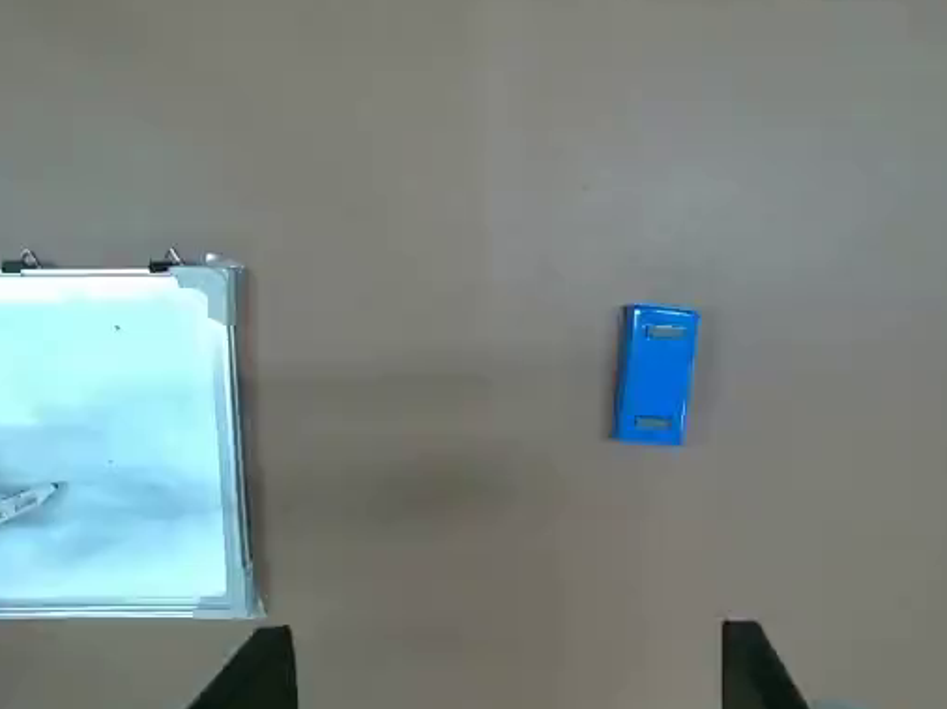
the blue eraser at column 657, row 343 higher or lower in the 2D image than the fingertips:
Higher.
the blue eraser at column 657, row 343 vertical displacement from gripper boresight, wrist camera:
Up: 3 cm.
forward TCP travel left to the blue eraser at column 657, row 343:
41 cm.
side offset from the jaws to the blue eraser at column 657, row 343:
Right: 9 cm.
